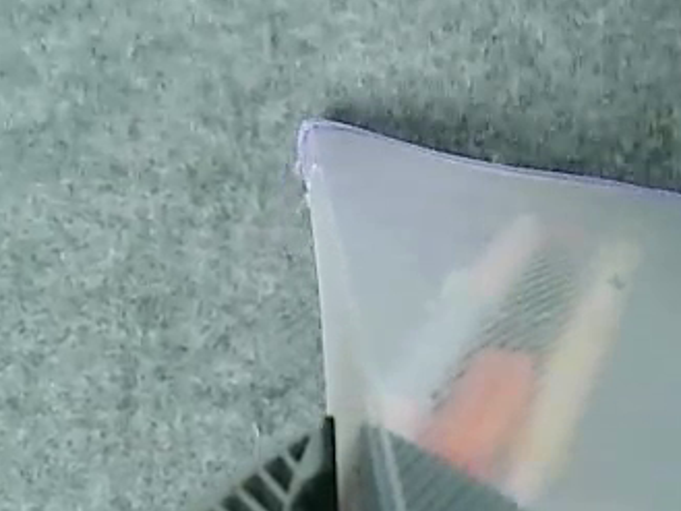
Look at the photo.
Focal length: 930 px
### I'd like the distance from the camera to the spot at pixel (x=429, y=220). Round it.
Around 0.24 m.

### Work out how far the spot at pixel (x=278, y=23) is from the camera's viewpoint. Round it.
Around 0.28 m.

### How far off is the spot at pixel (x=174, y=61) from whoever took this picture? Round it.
Around 0.28 m.

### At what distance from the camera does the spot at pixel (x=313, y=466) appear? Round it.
Around 0.13 m.

